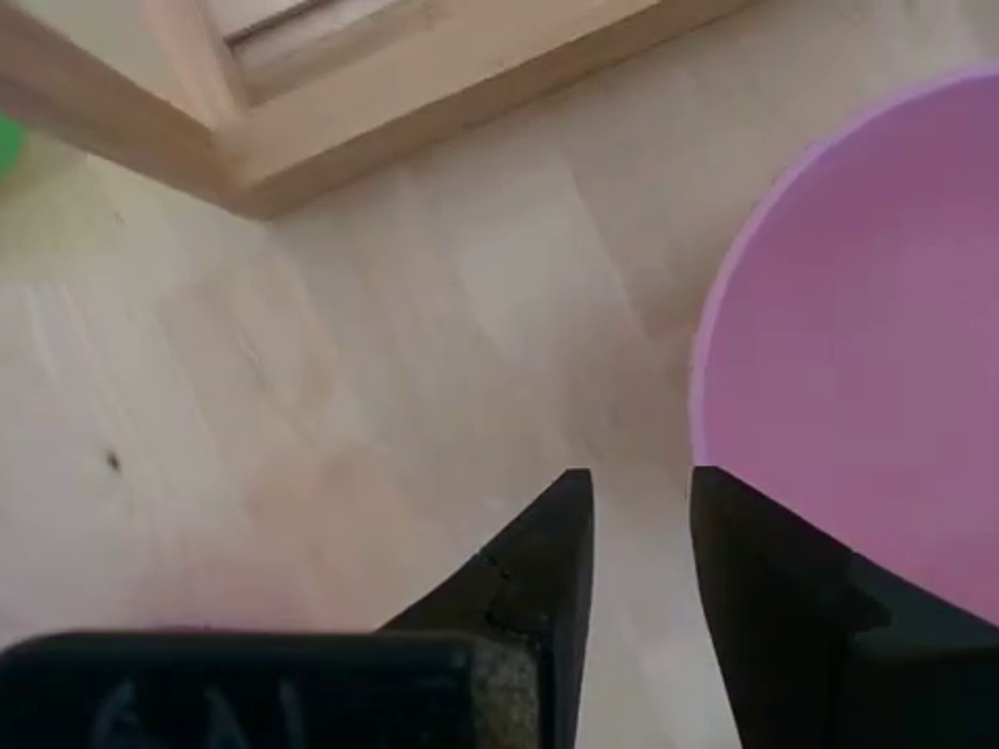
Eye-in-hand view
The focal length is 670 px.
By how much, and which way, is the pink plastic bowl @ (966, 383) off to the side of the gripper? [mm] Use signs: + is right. 109
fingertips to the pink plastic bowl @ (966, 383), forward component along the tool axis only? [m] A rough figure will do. 0.09
